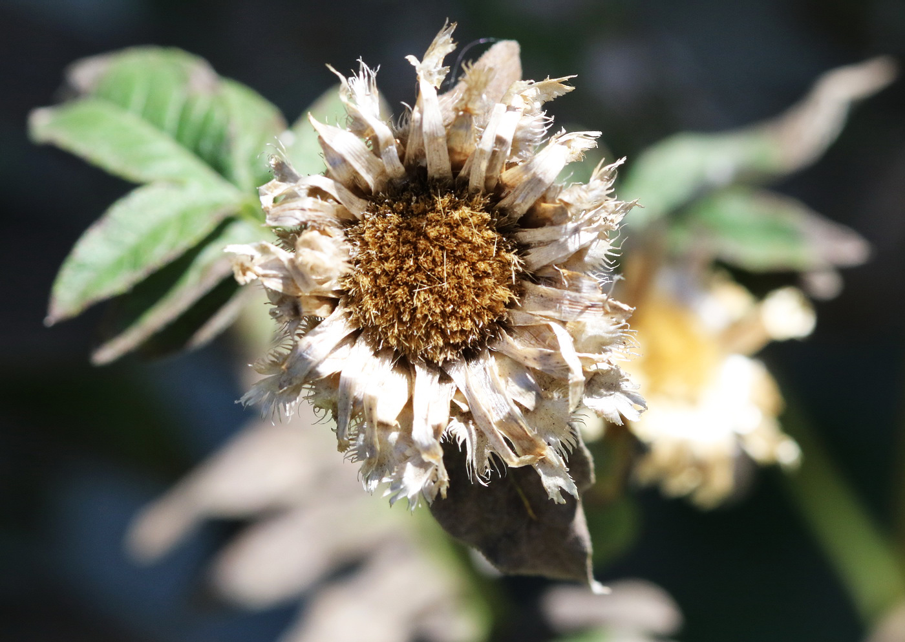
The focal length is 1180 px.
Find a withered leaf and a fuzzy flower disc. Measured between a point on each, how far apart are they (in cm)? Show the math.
Withered leaf: pixel (520, 518), depth ≈ 9.2 cm
Fuzzy flower disc: pixel (430, 271), depth ≈ 8.8 cm
Gap in the image plane ≈ 2.0 cm
Depth gap = 9.2 - 8.8 = 0.4 cm
Total distance = √(gap in the image plane² + depth gap²) = √(2.0² + 0.4²) = 2.0 cm
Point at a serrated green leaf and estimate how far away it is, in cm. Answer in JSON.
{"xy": [158, 153], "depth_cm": 10.8}
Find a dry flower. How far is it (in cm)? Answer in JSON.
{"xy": [445, 282], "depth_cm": 8.8}
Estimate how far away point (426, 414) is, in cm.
8.6
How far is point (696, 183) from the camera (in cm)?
15.1
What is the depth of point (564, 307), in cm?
8.7
